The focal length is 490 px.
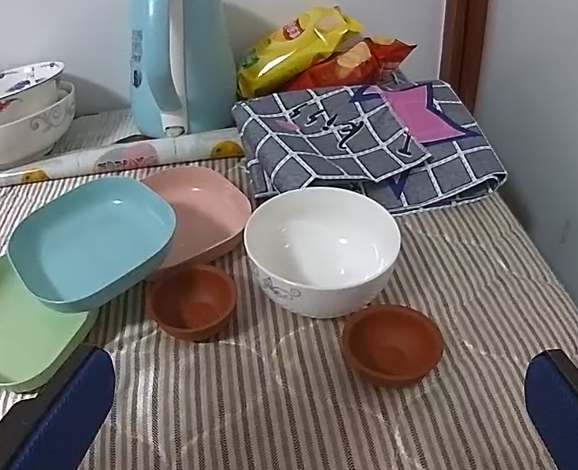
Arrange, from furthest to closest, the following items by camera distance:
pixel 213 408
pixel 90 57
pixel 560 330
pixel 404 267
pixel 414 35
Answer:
1. pixel 414 35
2. pixel 90 57
3. pixel 404 267
4. pixel 560 330
5. pixel 213 408

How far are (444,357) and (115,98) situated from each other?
0.61m

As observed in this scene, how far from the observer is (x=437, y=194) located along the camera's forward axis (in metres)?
0.48

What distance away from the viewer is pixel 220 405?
32.5cm

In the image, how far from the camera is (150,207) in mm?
413

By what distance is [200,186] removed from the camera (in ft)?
1.66

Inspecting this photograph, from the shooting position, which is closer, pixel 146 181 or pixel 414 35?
pixel 146 181

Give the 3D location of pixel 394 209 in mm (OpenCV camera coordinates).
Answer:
(106, -25, 483)

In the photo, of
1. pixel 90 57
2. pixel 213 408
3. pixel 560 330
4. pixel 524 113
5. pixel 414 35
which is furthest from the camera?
pixel 414 35

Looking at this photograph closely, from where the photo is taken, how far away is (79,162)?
1.780 ft

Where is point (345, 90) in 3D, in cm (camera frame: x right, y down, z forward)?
(6.4, -16.6, 53.8)

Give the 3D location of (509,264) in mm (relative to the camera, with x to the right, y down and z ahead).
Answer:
(207, 29, 425)

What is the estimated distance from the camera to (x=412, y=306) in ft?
1.28

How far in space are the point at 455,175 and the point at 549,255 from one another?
9.11 inches

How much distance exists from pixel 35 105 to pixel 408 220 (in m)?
0.47

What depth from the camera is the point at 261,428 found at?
31.2 centimetres

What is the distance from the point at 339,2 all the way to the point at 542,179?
0.40m

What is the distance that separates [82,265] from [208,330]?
0.427ft

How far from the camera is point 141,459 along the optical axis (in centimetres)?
29.3

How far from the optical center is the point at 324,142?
0.51 m

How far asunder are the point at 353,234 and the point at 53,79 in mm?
433

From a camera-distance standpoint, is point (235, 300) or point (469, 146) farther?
point (469, 146)

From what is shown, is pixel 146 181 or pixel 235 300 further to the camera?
pixel 146 181
